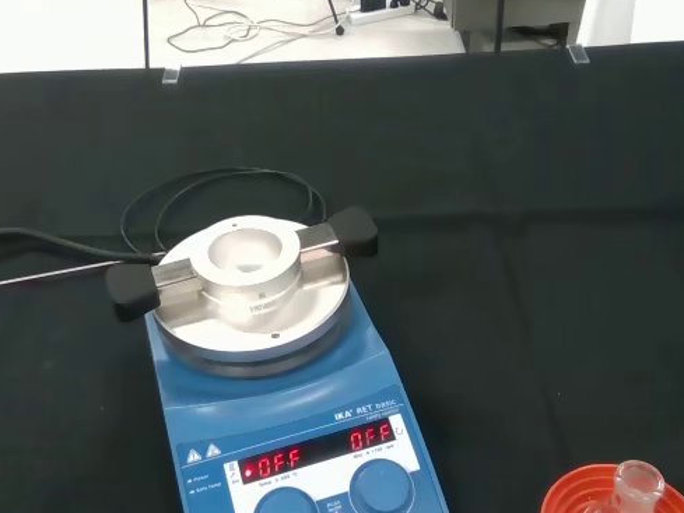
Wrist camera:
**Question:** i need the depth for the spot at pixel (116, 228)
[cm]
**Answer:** 81.6 cm

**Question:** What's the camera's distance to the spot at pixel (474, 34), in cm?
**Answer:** 266.1 cm

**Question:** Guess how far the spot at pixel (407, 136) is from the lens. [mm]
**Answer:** 925 mm

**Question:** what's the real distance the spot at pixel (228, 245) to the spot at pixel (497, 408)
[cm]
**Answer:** 23.1 cm

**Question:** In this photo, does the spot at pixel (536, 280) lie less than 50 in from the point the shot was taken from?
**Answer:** yes

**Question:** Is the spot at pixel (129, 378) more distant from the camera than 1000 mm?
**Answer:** no

